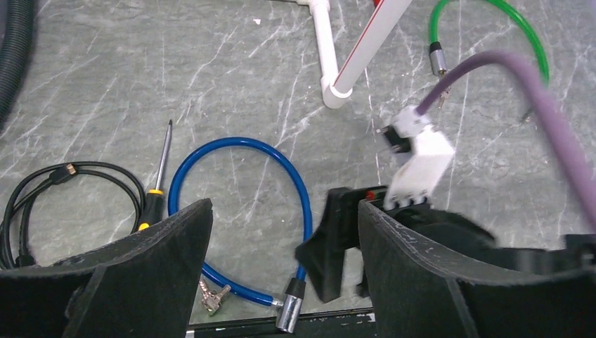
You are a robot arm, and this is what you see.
What's the remaining forward stroke to the yellow-handled screwdriver in cm? 10.4 cm
Could you work out how far sideways the hand must move to line up with the yellow-handled screwdriver in cm? Left by 16.6 cm
